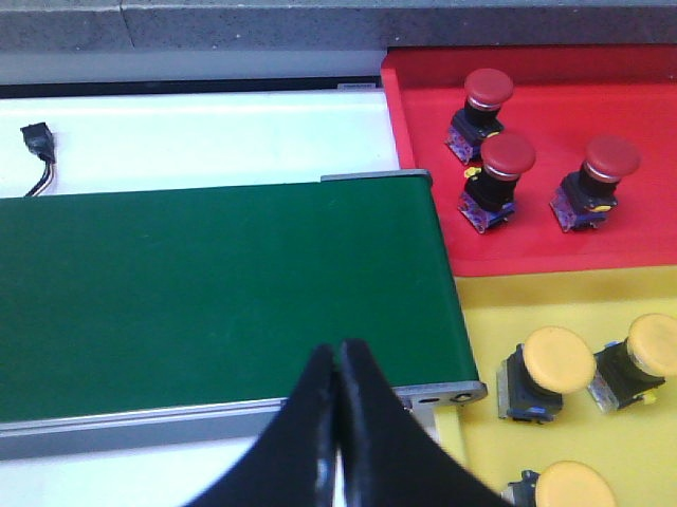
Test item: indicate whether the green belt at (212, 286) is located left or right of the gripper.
Left!
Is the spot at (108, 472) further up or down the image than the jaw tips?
The spot at (108, 472) is further down in the image.
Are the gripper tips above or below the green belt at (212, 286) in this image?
The gripper tips appear below the green belt at (212, 286) in the image.
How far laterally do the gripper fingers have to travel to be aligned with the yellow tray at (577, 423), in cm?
I'd say 15.2 cm right.
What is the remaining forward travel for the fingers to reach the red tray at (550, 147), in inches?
Something like 15.0 in.
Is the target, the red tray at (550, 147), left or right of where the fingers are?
Right, I think.
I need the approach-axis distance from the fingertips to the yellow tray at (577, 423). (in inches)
About 7.1 in.
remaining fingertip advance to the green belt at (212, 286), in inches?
Approximately 7.3 in.
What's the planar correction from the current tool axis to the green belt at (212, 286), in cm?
It's 7.8 cm left and 6.5 cm down.
